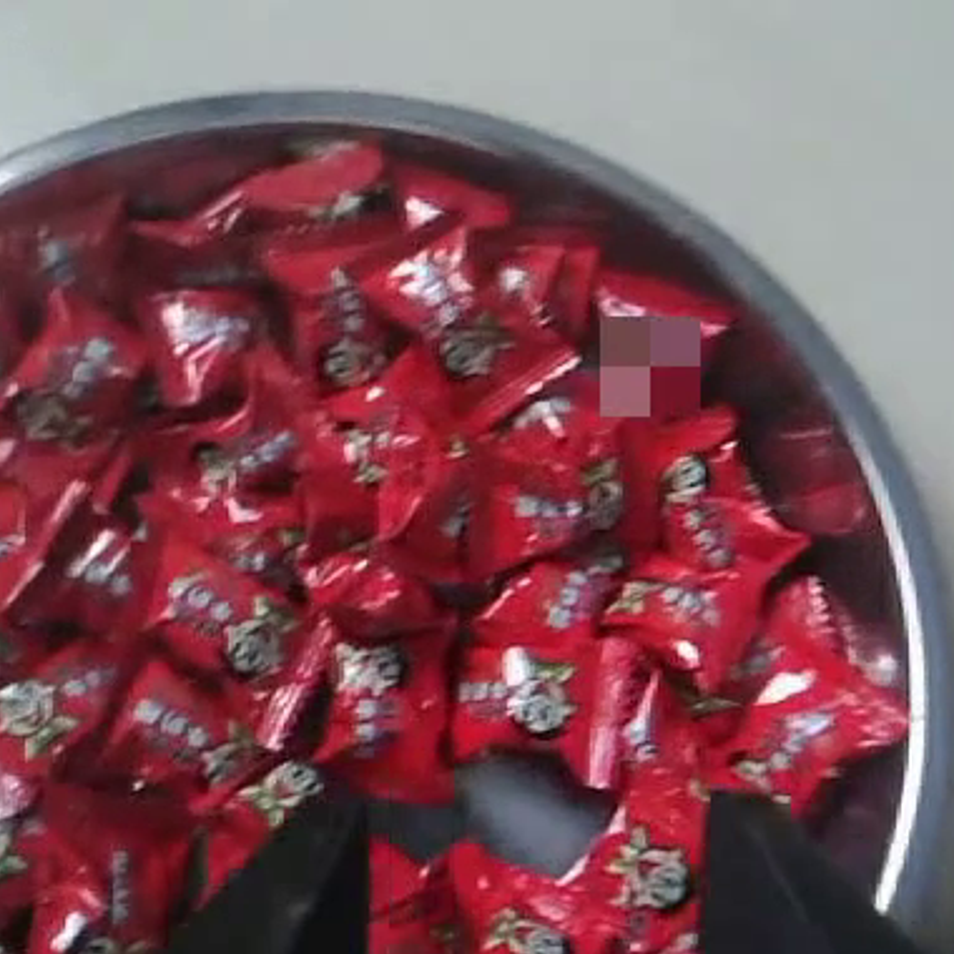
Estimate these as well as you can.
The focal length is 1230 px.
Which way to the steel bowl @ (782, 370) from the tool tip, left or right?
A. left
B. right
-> B
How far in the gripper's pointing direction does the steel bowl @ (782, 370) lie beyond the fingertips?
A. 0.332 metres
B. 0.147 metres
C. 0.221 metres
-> B
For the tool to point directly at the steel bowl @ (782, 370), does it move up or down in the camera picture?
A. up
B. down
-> A
